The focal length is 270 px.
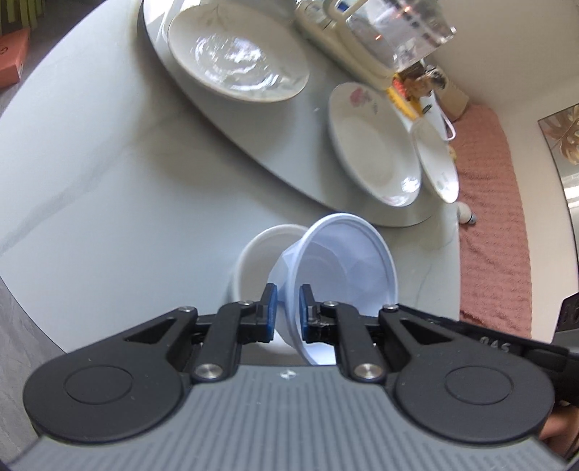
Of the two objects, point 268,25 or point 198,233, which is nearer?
point 198,233

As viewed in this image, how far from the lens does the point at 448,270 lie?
527 mm

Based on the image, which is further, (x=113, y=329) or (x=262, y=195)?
(x=262, y=195)

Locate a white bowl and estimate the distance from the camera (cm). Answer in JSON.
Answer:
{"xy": [253, 254], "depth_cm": 23.8}

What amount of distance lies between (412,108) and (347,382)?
649 mm

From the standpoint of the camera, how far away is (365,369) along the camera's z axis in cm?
6.1

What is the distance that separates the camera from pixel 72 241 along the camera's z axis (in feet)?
0.61

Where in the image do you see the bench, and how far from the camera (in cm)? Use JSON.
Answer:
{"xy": [109, 199], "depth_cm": 21.4}

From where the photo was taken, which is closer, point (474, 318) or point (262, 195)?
point (262, 195)

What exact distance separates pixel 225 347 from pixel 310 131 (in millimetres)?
321

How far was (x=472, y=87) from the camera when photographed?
1.50 metres

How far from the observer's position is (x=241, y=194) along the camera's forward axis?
291mm

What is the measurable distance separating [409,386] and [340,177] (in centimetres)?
32.4

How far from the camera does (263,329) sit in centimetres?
10.0

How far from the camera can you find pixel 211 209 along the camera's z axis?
270 millimetres

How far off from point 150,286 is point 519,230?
177.0 centimetres

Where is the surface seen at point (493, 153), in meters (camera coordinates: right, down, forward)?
(1.393, -0.517, 1.417)

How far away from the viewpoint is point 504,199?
4.236 feet

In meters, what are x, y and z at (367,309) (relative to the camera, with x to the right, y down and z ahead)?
(0.062, 0.062, 0.201)
